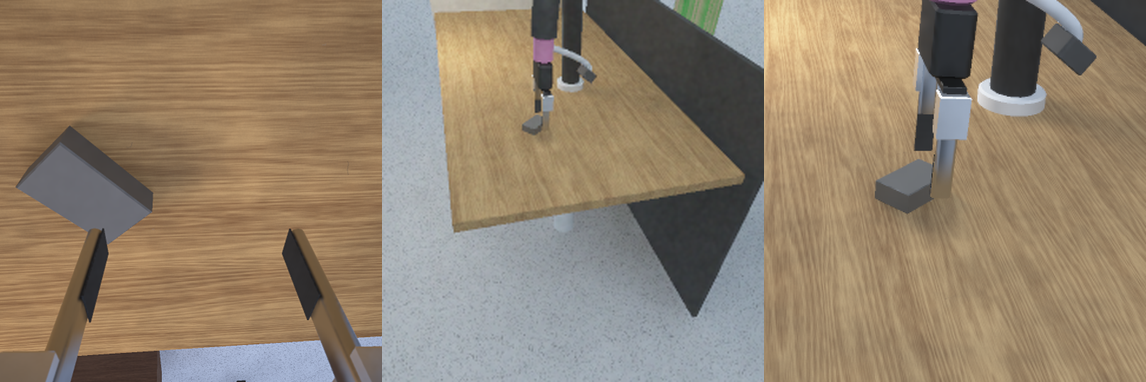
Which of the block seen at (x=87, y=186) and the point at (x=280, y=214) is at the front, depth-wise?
The block seen at (x=87, y=186)

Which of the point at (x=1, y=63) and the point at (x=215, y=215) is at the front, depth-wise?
The point at (x=1, y=63)

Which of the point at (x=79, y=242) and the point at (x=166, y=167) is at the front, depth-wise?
The point at (x=166, y=167)

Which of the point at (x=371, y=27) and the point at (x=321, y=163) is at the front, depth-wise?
The point at (x=371, y=27)

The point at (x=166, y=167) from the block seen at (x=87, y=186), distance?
5.2 centimeters

